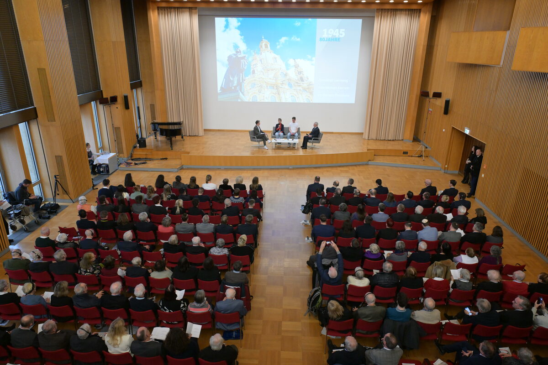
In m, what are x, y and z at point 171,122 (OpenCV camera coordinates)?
(-4.57, -2.67, 16.02)

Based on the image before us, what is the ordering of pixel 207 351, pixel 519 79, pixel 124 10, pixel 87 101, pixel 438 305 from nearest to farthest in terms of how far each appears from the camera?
pixel 207 351 < pixel 438 305 < pixel 519 79 < pixel 87 101 < pixel 124 10

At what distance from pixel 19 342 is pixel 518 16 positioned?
41.2 feet

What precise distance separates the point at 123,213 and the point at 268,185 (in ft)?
19.3

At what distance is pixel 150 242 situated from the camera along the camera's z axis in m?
7.75

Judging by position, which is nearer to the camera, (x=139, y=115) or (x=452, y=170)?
(x=452, y=170)

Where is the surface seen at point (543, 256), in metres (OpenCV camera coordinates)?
(6.19, 1.69, 8.29)

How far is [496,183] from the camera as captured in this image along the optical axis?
34.4 feet

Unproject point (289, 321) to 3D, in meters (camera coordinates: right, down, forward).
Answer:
(0.26, 2.36, 6.12)

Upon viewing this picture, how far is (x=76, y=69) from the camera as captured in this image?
40.4 ft

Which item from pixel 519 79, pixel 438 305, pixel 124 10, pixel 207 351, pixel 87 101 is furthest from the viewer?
pixel 124 10

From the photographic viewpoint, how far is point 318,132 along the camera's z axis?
15242 millimetres

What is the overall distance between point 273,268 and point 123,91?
1061 centimetres

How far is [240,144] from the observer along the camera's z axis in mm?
16031

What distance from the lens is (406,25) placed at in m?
15.9

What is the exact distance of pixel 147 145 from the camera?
15953 millimetres

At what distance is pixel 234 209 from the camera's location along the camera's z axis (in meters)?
8.26

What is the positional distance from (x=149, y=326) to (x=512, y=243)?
28.2 ft

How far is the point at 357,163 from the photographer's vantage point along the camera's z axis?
15.1 meters

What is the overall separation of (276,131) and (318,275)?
32.0 feet

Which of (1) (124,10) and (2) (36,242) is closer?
(2) (36,242)

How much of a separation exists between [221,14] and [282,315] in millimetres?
14682

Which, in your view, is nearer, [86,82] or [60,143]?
[60,143]
